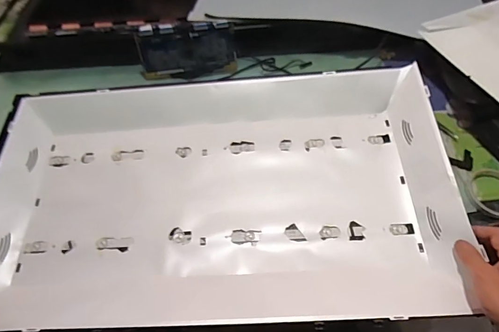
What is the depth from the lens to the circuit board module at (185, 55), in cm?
73.6
